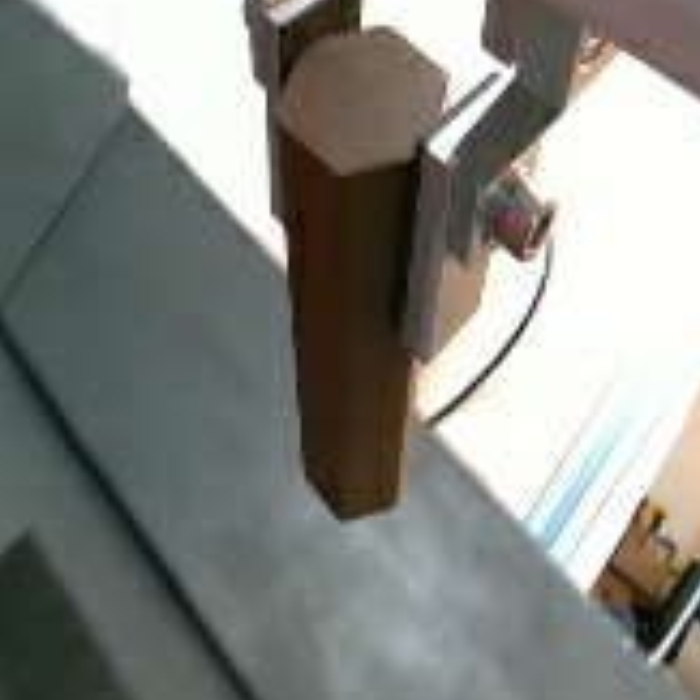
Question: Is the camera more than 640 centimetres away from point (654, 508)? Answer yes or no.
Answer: no

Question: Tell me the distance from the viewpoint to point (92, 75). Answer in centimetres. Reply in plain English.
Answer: The range from the camera to point (92, 75) is 60.0 centimetres.

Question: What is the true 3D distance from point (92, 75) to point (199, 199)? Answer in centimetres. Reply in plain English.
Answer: The distance from point (92, 75) to point (199, 199) is 13.1 centimetres.

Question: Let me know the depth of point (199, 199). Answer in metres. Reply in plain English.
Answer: From where the picture was taken, point (199, 199) is about 0.591 metres away.

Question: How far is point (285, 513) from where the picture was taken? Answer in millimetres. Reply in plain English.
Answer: The camera sees point (285, 513) at a depth of 448 millimetres.

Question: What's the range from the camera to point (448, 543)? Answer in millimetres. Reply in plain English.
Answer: The z-distance from the camera to point (448, 543) is 459 millimetres.

